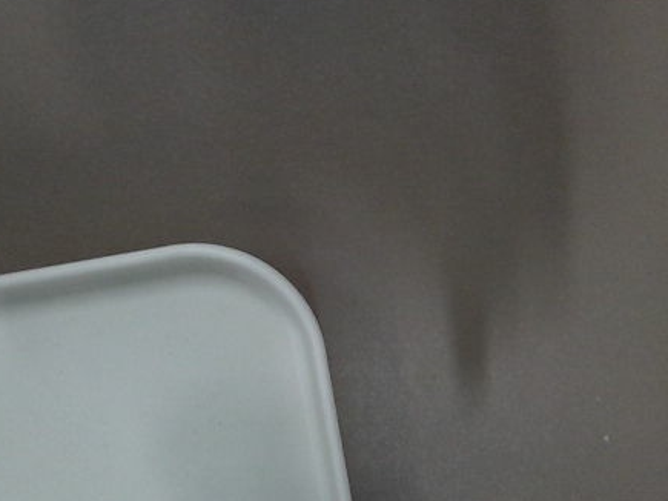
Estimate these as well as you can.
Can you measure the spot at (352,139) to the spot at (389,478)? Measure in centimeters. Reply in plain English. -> Measured in 3D, the distance from the spot at (352,139) to the spot at (389,478) is 10.1 centimeters.
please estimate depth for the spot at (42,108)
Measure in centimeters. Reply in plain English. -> The distance from the camera to the spot at (42,108) is 18.9 centimeters.
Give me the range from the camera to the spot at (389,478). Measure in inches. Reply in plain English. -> The spot at (389,478) sits 8.3 inches from the camera.
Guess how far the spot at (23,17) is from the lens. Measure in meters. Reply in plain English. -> Looking through the camera, the spot at (23,17) is about 0.184 meters away.
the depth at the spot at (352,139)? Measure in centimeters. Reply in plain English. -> In this image, the depth of the spot at (352,139) is roughly 19.2 centimeters.
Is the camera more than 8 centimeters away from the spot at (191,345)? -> Yes.
